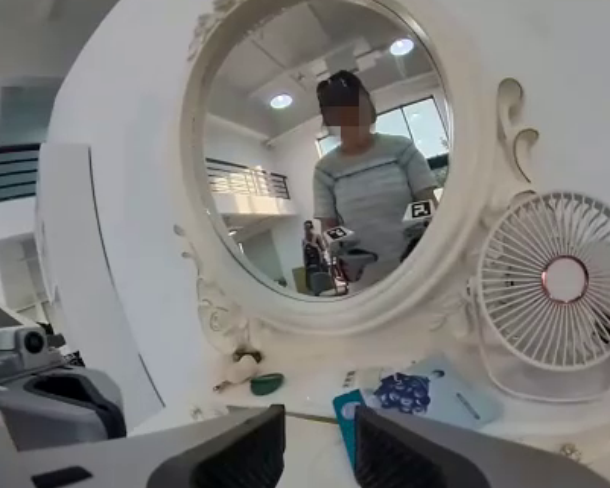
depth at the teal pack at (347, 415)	19.9 centimetres
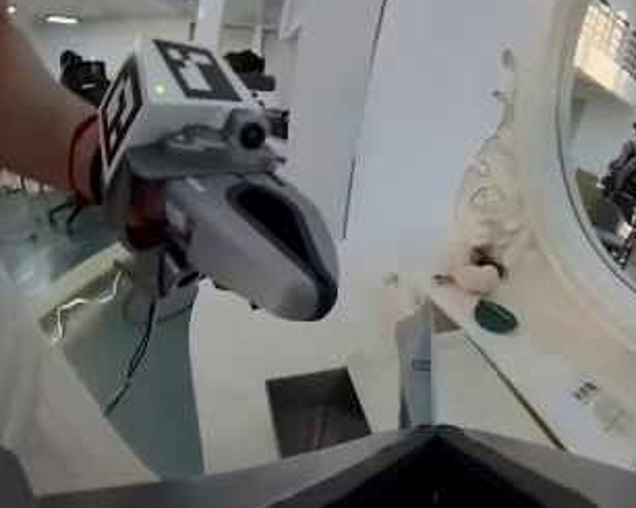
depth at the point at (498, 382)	25.6 centimetres
